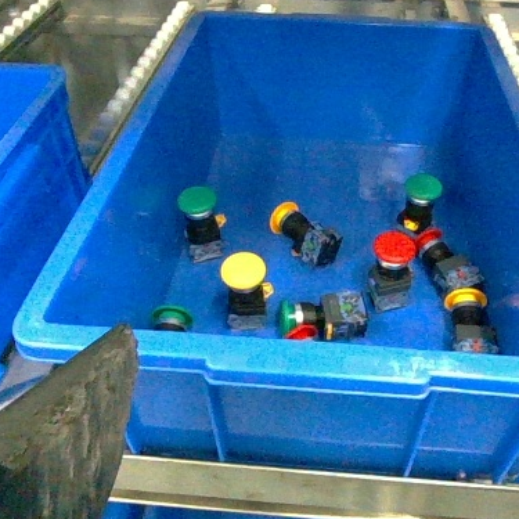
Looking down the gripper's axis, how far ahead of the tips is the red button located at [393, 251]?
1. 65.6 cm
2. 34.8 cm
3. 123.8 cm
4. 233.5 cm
2.
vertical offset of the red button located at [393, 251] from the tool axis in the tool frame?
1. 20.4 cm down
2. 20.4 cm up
1.
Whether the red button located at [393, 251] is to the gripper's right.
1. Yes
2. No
1.
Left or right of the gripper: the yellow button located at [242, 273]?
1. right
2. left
2.
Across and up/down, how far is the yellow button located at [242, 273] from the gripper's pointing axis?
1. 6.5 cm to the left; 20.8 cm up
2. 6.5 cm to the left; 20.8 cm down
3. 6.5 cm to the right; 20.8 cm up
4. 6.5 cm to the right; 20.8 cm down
2.
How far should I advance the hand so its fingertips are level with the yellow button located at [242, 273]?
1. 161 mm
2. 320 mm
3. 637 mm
2.
